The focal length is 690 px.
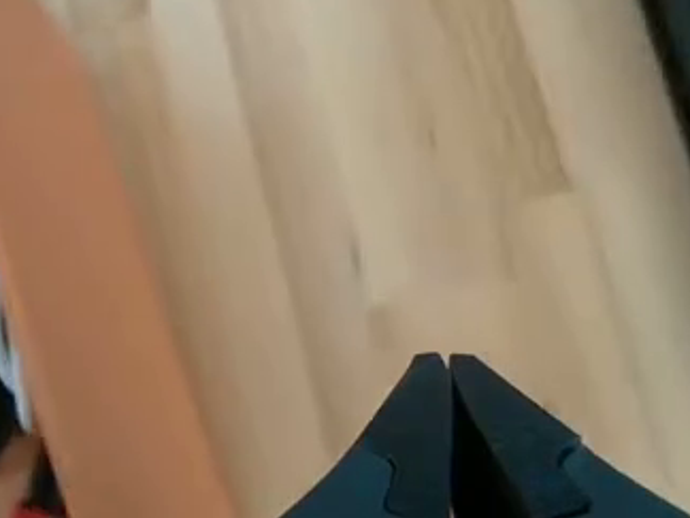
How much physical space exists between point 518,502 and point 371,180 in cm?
16.5

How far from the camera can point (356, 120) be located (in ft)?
0.740

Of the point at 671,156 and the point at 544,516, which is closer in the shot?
the point at 544,516

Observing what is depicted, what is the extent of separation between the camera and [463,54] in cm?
22.7

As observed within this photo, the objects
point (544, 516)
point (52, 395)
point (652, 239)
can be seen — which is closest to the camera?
point (544, 516)

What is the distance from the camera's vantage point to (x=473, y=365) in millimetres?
102

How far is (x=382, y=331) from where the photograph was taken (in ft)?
0.707

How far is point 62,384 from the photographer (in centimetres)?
11.4

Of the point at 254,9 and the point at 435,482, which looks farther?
the point at 254,9

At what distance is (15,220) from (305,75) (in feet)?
0.419

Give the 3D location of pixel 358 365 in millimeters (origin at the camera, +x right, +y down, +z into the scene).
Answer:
(5, 33, 214)

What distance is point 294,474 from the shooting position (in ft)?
0.692

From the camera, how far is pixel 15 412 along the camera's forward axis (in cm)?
20.0

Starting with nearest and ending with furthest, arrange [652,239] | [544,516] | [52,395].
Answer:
1. [544,516]
2. [52,395]
3. [652,239]

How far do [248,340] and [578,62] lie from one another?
0.457ft

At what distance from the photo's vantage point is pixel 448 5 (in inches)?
9.04

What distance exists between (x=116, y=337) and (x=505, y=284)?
0.386 feet

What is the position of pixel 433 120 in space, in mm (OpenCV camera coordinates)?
(29, -45, 224)

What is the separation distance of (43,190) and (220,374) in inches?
3.64

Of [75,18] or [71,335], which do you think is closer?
[71,335]

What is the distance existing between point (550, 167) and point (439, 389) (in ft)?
0.486

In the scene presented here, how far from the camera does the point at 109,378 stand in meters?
0.139

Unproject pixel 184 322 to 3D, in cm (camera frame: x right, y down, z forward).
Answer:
(-5.0, 2.0, 21.9)
